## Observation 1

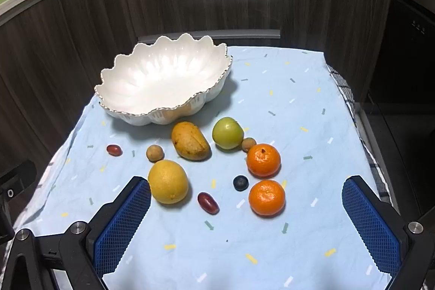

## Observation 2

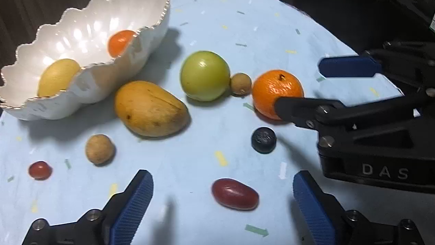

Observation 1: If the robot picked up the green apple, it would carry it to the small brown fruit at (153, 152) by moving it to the left in the frame.
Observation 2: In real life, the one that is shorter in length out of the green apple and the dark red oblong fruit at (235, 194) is the dark red oblong fruit.
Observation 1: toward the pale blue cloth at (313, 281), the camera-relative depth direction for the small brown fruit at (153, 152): closer
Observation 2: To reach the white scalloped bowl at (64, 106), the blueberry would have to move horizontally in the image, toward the left.
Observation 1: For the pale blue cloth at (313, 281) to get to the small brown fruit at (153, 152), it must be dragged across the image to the left.
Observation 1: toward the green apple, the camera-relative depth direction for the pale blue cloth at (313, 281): farther
